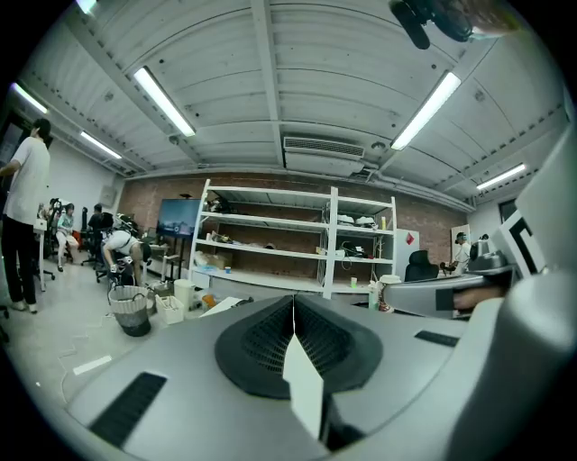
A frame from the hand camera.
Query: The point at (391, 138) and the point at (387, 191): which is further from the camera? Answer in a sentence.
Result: Given the point at (391, 138) and the point at (387, 191), the farther one from the lens is the point at (387, 191).
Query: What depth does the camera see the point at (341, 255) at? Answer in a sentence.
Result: From the viewpoint of this photo, the point at (341, 255) is 5.7 feet away.
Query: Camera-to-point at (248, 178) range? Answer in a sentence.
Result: The image puts the point at (248, 178) at a depth of 8.5 feet.
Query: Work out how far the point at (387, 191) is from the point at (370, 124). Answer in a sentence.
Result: From the point at (387, 191) to the point at (370, 124) it is 5.1 feet.
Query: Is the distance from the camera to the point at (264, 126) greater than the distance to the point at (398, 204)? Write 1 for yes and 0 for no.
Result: 0
